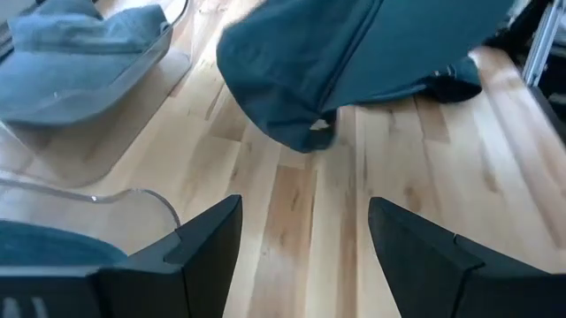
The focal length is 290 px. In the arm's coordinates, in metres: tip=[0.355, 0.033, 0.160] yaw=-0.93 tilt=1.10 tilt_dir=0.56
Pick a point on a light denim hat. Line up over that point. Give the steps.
Light denim hat: pixel (83, 56)
Going straight down, the gripper lands at: (267, 317)
Offset right in the image ≈ -0.181 m
Offset up in the image ≈ 0.177 m
Image right, in the arm's axes = (cos(yaw), sin(yaw)) = (cos(-0.93), sin(-0.93)) = (0.598, -0.802)
Image up, in the arm's axes = (-sin(yaw), cos(yaw)) = (0.802, 0.598)
Move = offset right × image right + offset up × image up = -0.181 × (0.598, -0.802) + 0.177 × (0.802, 0.598) = (0.034, 0.251) m
New position = tip + move = (0.355, 0.033) + (0.034, 0.251) = (0.389, 0.284) m
Distance to move = √(0.034² + 0.251²) = 0.253 m
Lined up before the move (within 0.02 m)? 0.253 ≥ 0.02, so no
